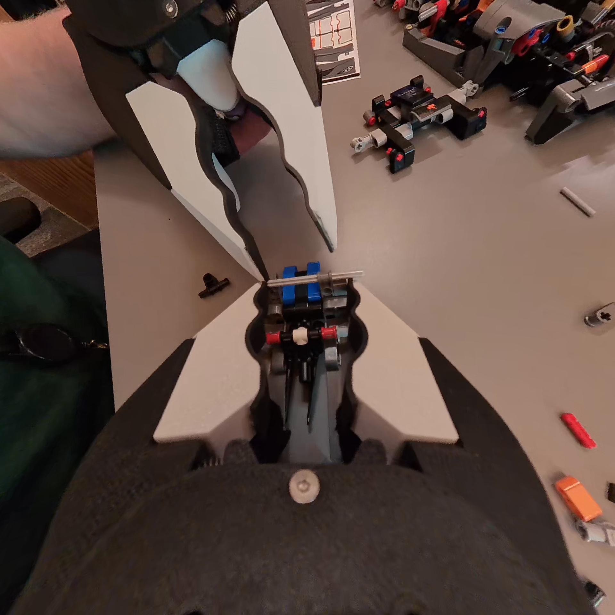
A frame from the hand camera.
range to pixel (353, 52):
25.5 centimeters
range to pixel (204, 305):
19.2 centimeters
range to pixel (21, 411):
15.1 centimeters
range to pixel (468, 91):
19.8 centimeters
